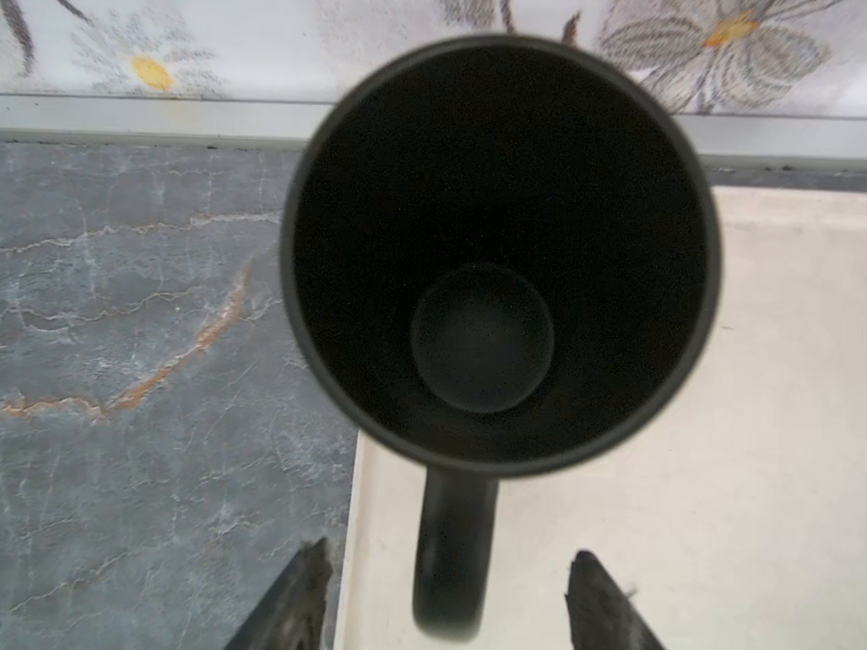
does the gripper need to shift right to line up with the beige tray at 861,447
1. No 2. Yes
2
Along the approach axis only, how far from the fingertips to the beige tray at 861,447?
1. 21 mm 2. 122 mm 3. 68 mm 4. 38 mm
3
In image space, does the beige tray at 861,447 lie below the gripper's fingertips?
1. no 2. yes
1
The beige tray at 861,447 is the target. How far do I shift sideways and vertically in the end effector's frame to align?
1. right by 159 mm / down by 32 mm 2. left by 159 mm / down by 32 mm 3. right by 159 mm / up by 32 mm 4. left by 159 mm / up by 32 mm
1
